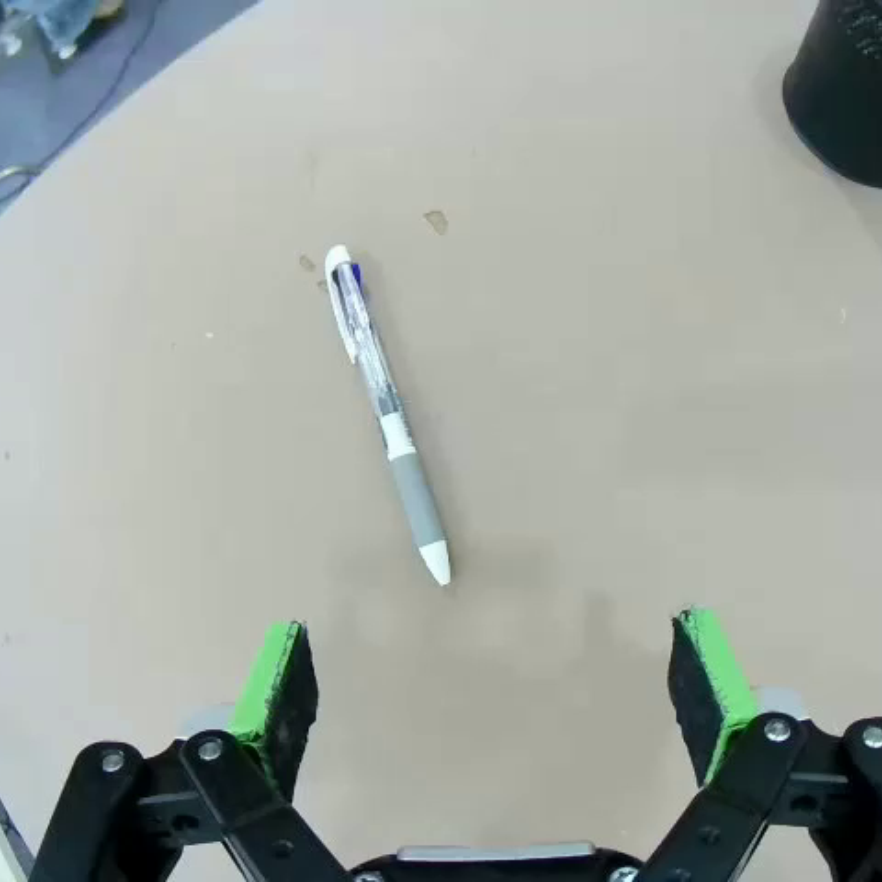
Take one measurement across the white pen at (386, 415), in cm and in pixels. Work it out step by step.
True span ≈ 14.2 cm
Opposite edges: (332, 249), (441, 584)
Span in pixels = √((441 - 332)² + (584 - 249)²) = 352 px
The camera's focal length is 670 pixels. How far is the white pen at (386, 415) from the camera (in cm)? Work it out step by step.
Distance = focal length × true span / span in pixels = 670 × 14.2 / 352 = 27.0 cm
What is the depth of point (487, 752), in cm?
24.0
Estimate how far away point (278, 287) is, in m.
0.272
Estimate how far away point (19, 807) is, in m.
0.268
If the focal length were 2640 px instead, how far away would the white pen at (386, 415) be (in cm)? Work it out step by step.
Distance = focal length × true span / span in pixels = 2640 × 14.2 / 352 = 106.5 cm
